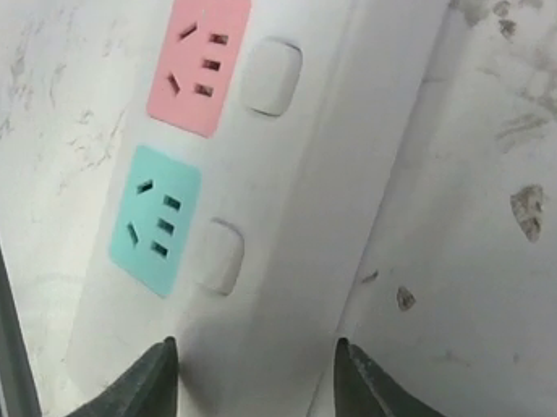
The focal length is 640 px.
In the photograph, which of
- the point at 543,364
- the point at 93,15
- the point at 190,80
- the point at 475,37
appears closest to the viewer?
the point at 543,364

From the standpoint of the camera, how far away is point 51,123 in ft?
0.984

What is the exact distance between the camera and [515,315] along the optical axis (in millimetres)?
124

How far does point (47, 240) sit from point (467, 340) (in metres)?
0.214

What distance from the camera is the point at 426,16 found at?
139 mm

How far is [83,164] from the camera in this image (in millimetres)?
269

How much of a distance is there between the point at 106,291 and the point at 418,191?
9.2 cm

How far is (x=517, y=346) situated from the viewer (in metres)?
0.123

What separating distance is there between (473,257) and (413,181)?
0.077 ft

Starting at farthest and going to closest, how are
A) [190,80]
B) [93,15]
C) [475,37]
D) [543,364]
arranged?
[93,15], [190,80], [475,37], [543,364]

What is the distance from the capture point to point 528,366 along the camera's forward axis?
0.120 m

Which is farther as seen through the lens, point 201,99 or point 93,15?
point 93,15

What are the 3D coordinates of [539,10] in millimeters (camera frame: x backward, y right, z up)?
(-130, 52, 39)

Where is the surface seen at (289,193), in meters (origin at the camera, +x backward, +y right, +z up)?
(-0.132, 0.002, 0.003)

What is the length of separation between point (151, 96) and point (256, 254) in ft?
0.209

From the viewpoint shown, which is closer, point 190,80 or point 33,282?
point 190,80

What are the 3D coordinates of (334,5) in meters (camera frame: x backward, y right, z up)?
(-0.130, 0.011, 0.040)

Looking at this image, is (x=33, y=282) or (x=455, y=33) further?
(x=33, y=282)

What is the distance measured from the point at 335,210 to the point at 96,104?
0.162 m

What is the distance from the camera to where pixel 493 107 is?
0.442 ft

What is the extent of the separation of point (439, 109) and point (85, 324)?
0.385 feet

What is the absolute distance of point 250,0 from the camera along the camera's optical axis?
0.488ft

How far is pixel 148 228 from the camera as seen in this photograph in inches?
6.59
